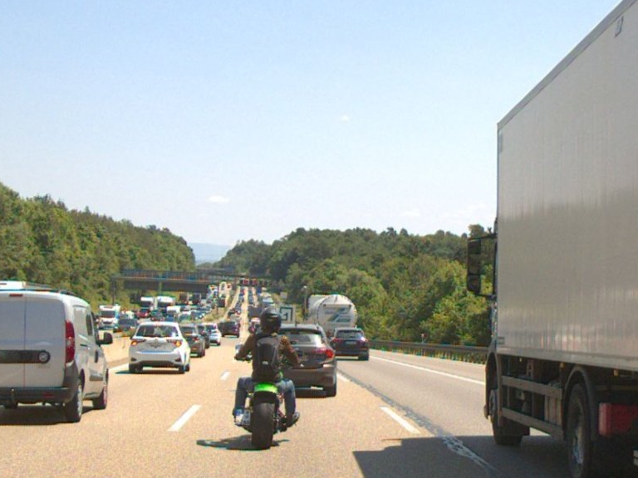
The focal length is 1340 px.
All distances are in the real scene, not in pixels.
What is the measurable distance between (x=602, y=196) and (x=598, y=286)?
2.42 feet

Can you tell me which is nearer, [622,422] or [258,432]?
[622,422]

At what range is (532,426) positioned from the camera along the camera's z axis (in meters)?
16.3

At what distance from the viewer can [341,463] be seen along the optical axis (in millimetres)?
14412

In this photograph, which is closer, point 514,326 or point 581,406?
point 581,406

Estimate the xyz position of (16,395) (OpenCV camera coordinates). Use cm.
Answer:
(-427, 211, 1892)

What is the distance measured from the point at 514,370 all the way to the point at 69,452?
541cm

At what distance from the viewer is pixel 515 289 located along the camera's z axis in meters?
15.7

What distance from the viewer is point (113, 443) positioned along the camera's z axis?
1664 cm

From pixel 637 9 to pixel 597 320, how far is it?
3.14 meters

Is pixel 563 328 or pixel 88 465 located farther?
pixel 88 465

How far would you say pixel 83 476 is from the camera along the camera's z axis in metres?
13.0

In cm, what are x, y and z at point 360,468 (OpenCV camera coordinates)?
(44, 230, 1399)

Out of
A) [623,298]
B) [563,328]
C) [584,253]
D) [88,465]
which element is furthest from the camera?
[88,465]

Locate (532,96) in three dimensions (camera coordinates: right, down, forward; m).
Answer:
(2.28, -1.45, 14.40)

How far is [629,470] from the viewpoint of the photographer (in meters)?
11.2

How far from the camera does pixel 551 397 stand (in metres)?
15.2

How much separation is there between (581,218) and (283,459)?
15.2ft

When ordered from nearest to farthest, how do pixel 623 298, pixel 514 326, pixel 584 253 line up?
pixel 623 298, pixel 584 253, pixel 514 326

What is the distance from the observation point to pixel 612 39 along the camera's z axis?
436 inches

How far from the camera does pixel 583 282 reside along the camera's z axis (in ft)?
39.3

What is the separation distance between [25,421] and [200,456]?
5.73 meters

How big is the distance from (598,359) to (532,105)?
12.7 ft
